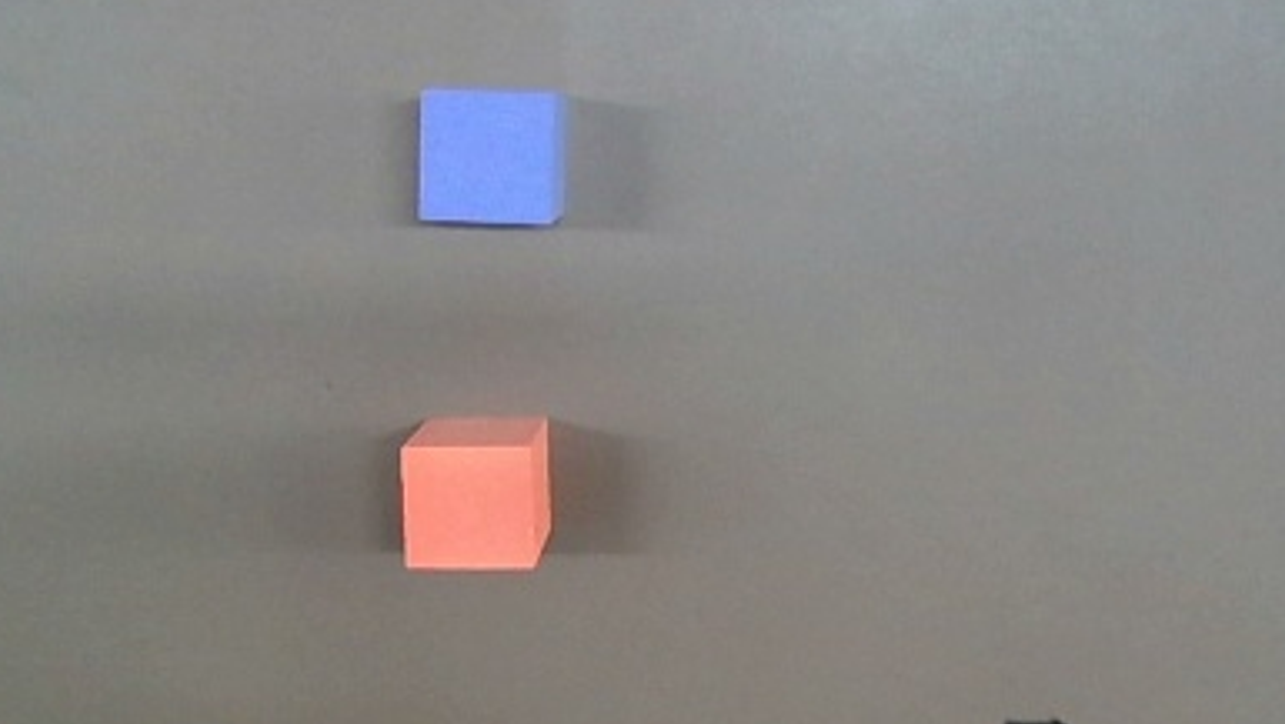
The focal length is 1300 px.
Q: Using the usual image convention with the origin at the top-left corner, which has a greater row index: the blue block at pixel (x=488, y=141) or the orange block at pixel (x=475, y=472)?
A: the orange block
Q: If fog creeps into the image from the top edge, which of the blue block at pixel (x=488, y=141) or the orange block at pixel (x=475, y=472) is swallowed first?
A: the blue block
